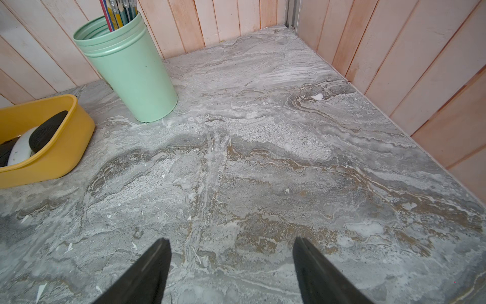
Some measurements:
Which way and how far, horizontally and vertically, to line the fingers up with the mint-green pen cup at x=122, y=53?
A) right 17.8 centimeters, then down 9.5 centimeters B) left 17.8 centimeters, then down 9.5 centimeters C) left 17.8 centimeters, then up 9.5 centimeters D) right 17.8 centimeters, then up 9.5 centimeters
C
What forward advance puts the fingertips level with the mint-green pen cup?
A) 11.2 centimeters B) 5.2 centimeters C) 24.0 centimeters
C
